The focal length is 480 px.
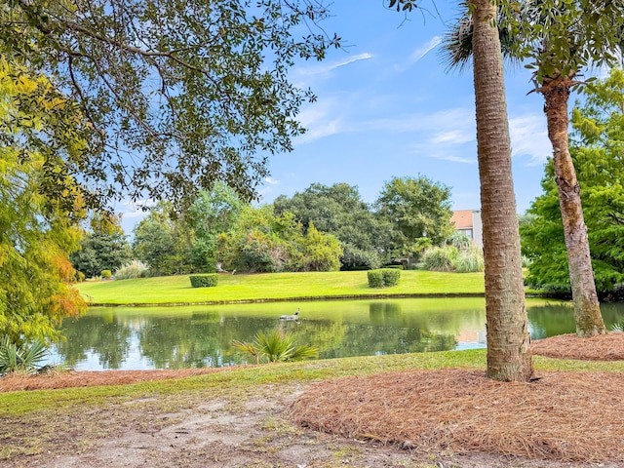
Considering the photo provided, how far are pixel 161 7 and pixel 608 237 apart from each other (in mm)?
17901

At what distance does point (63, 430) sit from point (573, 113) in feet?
62.0

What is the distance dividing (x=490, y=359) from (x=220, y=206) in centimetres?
4088

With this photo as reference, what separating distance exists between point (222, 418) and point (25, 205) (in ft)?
28.2

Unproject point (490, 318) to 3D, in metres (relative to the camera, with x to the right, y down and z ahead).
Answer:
(1.69, 0.80, 4.52)

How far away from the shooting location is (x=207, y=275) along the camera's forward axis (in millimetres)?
36562

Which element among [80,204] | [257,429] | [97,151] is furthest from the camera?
[80,204]

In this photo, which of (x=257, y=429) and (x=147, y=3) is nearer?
(x=257, y=429)

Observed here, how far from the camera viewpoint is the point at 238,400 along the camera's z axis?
5.00 metres

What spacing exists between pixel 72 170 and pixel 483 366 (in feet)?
19.4

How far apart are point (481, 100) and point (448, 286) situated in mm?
27000

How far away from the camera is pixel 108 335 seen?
53.9 feet

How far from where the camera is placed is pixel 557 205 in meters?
18.2

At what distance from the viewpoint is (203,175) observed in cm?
607

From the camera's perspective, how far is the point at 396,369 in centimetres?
671

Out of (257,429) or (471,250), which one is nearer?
(257,429)

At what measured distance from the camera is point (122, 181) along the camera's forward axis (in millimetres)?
6086

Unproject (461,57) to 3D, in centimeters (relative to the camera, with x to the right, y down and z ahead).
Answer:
(343, -406, 1099)

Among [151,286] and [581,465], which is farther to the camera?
[151,286]

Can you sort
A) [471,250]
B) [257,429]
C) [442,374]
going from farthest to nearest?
[471,250]
[442,374]
[257,429]

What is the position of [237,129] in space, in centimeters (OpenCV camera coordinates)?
(-91, -129, 588)

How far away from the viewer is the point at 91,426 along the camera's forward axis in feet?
13.9

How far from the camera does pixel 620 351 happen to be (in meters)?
7.50
